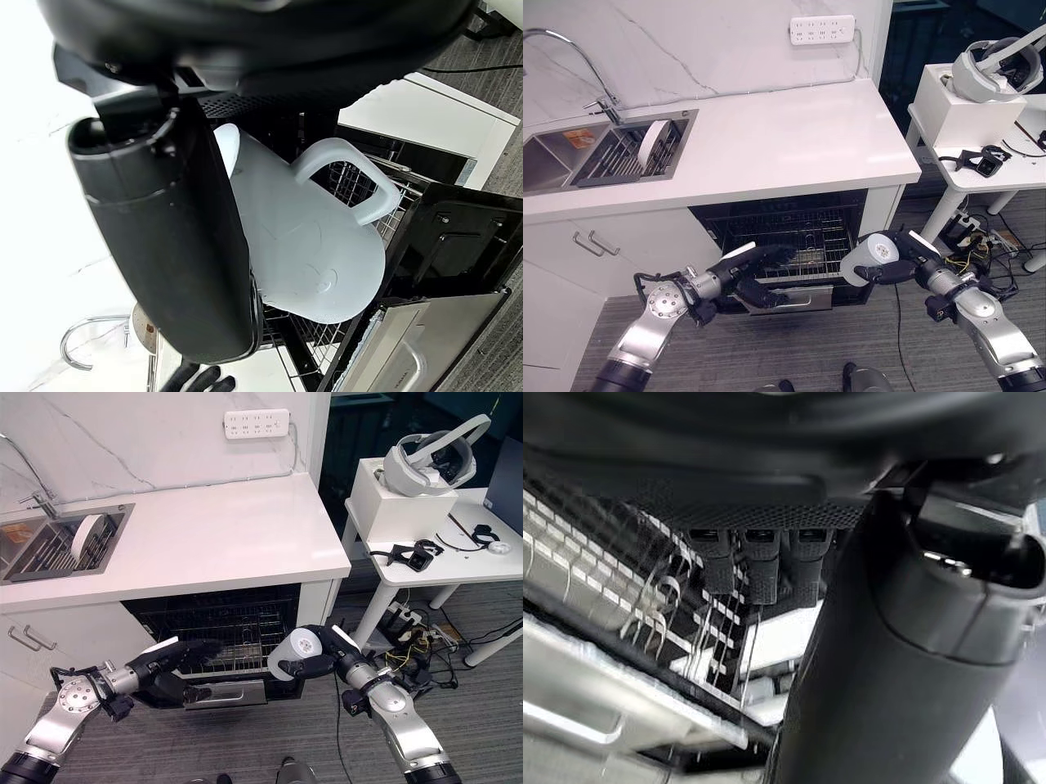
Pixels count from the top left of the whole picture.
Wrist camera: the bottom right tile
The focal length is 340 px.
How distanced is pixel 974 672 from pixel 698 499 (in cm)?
6.2

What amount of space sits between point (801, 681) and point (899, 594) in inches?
1.49

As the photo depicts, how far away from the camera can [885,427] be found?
0.051 m

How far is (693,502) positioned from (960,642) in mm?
58

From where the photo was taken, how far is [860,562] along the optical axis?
2.70 inches

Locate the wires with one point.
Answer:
(555,558)

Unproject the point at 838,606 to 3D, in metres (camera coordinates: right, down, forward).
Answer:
(0.012, 0.004, 0.075)

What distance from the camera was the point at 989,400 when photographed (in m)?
0.047

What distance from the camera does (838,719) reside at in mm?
81

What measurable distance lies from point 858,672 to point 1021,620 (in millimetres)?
32

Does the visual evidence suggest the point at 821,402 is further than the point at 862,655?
No

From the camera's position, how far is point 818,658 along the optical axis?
81 millimetres

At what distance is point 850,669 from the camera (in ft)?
0.248

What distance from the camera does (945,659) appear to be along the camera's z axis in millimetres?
63

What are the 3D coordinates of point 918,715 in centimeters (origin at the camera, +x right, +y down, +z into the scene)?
(2.8, 2.7, 7.1)

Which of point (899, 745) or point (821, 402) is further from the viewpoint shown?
point (899, 745)

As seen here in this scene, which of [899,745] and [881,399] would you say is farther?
[899,745]

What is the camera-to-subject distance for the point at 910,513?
0.060 m
